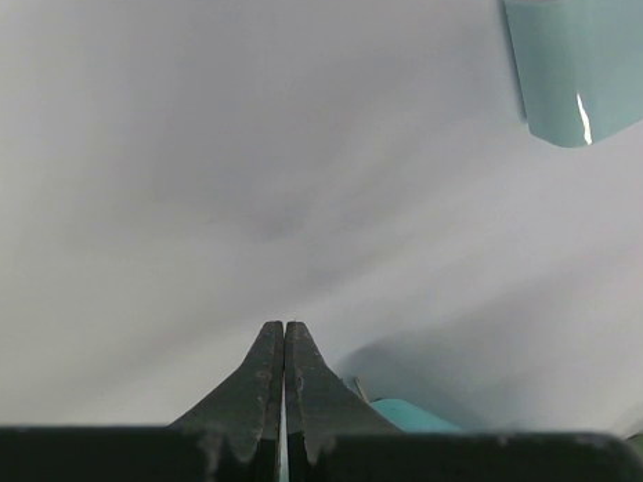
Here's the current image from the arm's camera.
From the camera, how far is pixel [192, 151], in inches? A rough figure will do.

Approximately 6 in.

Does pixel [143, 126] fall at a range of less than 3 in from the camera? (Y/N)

N.

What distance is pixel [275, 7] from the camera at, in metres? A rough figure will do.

Approximately 0.14 m.

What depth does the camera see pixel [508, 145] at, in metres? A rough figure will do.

Approximately 0.18 m.

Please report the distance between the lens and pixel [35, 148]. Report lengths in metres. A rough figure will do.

Approximately 0.14 m.

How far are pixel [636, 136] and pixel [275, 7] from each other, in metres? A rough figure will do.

Approximately 0.13 m.

